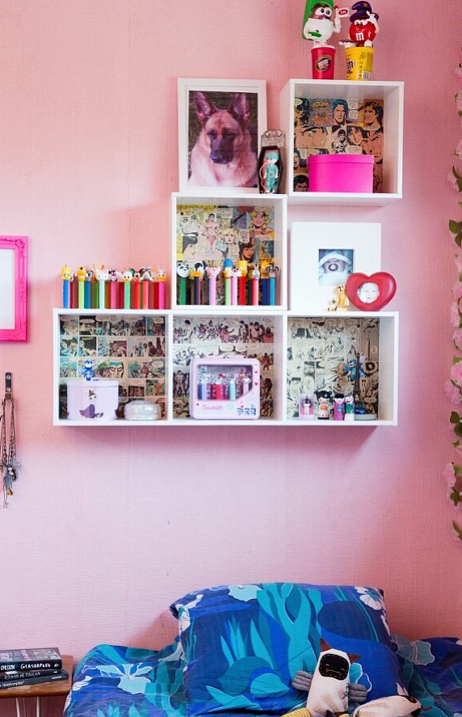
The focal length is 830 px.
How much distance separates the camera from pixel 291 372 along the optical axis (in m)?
2.61

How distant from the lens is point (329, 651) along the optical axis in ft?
7.12

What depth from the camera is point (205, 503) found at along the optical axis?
2583 millimetres

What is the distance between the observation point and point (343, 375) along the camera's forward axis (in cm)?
263

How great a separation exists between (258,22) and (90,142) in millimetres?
634

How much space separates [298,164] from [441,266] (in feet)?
1.83

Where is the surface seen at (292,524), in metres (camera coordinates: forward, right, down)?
(2.61, 0.19, 0.52)

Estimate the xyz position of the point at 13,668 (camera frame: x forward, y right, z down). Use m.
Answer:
(2.25, -0.60, 0.85)

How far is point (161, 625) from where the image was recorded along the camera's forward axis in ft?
8.38

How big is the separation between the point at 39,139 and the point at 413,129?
116cm

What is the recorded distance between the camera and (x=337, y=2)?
2.62 metres

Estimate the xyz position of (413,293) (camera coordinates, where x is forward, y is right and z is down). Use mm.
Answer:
(2659, 579, -204)

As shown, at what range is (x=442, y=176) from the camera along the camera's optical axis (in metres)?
2.67

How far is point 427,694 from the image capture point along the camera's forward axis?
2262 mm

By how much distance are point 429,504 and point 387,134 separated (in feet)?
3.83

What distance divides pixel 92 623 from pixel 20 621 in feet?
0.71

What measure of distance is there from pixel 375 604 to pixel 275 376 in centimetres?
73

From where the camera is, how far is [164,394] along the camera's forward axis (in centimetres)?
255
